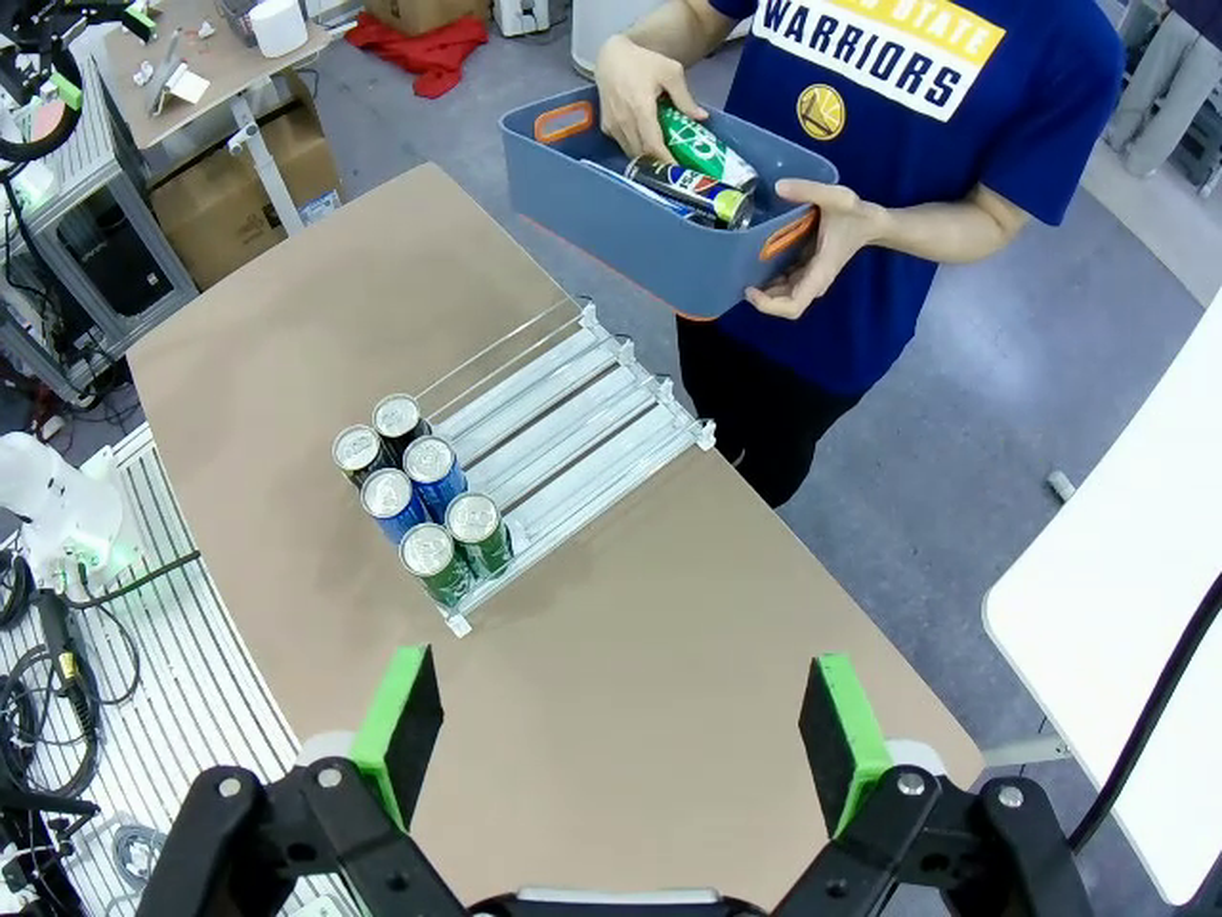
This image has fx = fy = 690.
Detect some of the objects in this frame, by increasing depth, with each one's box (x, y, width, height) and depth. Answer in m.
1. black soda can: [624, 157, 130, 72]; 0.587 m
2. blue soda can: [361, 468, 69, 78]; 0.643 m
3. blue soda can: [403, 436, 65, 89]; 0.660 m
4. black soda can: [332, 424, 63, 63]; 0.681 m
5. black soda can: [372, 394, 60, 70]; 0.696 m
6. white table: [983, 304, 239, 600]; 0.752 m
7. white can rack: [420, 300, 294, 336]; 0.833 m
8. white table: [105, 0, 225, 235]; 1.416 m
9. cardboard box: [151, 103, 191, 187]; 1.742 m
10. red cloth: [346, 11, 143, 86]; 2.388 m

